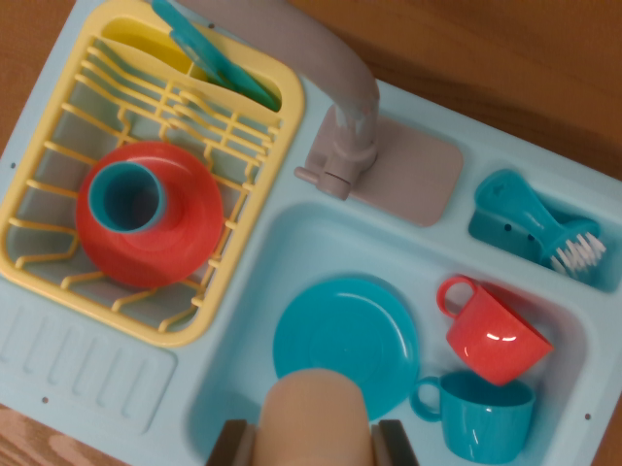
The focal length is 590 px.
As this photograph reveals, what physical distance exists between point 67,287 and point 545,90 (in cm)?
36.2

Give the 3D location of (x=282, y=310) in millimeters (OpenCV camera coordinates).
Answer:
(-23, 50, 413)

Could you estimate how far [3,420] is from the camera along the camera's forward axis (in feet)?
1.504

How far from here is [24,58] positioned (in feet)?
1.545

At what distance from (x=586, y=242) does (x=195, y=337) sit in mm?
239

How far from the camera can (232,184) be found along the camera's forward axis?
408 millimetres

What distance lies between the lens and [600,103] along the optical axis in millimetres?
448

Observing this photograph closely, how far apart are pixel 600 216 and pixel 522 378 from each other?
0.375 ft

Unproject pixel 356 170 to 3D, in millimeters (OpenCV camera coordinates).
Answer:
(21, -35, 303)

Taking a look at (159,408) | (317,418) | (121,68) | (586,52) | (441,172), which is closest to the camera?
(317,418)

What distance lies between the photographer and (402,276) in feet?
1.341

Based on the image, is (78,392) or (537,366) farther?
(537,366)

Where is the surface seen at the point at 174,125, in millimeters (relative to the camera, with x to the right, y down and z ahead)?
(-90, -73, 382)

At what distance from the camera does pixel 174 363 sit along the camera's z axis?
35.4 cm

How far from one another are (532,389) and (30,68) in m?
0.436

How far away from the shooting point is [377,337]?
40.1 cm

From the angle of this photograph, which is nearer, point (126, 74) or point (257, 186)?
point (257, 186)

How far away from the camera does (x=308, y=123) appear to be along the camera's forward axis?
35.1 centimetres

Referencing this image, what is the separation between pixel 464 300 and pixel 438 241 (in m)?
0.074

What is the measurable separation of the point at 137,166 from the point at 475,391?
0.245 metres

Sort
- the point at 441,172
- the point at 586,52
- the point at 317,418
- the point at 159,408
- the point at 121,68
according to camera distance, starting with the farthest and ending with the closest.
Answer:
the point at 586,52 > the point at 121,68 > the point at 159,408 > the point at 441,172 > the point at 317,418

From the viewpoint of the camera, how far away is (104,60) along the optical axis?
14.46 inches

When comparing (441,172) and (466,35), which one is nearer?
(441,172)
